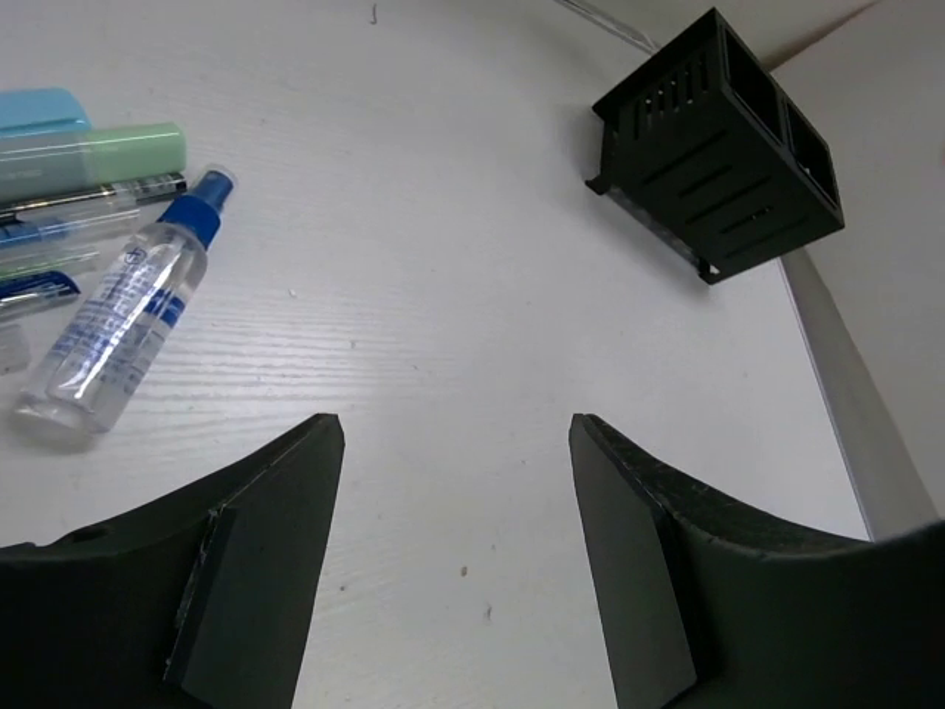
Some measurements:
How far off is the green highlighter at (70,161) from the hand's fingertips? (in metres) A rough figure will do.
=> roughly 0.21 metres
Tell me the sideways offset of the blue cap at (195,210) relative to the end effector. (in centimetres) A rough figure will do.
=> My estimate is 12 centimetres left.
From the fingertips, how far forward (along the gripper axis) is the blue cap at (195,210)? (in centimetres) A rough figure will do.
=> 13 centimetres forward.
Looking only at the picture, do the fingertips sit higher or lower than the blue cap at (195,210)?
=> The fingertips are lower in the picture.
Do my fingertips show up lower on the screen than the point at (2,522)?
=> No.
